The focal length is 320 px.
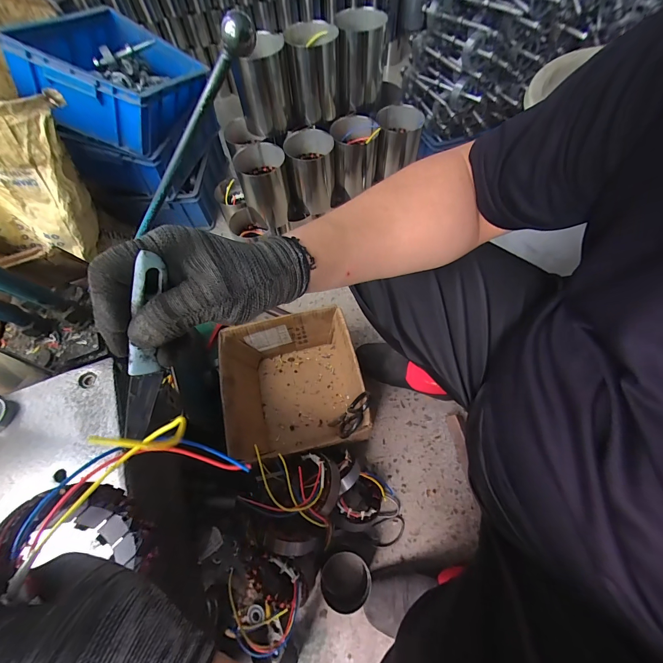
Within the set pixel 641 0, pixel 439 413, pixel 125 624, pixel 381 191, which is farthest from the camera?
pixel 641 0

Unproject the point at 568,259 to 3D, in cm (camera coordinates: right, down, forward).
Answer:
(47.0, -14.3, 64.4)

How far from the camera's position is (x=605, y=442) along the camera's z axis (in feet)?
0.800

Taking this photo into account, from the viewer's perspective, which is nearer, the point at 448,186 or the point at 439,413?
the point at 448,186

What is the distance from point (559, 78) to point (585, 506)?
30.84 inches

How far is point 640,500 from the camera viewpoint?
0.742ft

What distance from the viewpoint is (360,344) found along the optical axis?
0.880m

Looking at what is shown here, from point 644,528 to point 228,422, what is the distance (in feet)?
1.992

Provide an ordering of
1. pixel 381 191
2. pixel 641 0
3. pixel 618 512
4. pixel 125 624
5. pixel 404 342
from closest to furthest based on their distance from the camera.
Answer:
pixel 125 624 < pixel 618 512 < pixel 381 191 < pixel 404 342 < pixel 641 0

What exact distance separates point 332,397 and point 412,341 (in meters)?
0.409

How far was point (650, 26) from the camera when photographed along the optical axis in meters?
0.209

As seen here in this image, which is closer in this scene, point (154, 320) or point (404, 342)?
point (154, 320)

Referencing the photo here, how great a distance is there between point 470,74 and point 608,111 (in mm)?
924

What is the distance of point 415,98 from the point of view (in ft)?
3.549

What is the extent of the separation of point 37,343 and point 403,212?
577mm

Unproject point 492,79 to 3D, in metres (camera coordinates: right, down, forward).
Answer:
(0.470, -0.736, 0.949)

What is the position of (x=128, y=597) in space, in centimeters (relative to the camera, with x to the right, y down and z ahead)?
(-12.0, 15.7, 19.1)

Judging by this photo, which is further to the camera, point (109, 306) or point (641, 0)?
point (641, 0)

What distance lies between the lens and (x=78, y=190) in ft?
2.406

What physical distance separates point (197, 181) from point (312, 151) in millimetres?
440

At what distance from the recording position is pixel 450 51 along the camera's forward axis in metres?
0.948

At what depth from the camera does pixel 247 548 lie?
25.94 inches

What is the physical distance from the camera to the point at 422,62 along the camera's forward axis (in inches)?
39.82
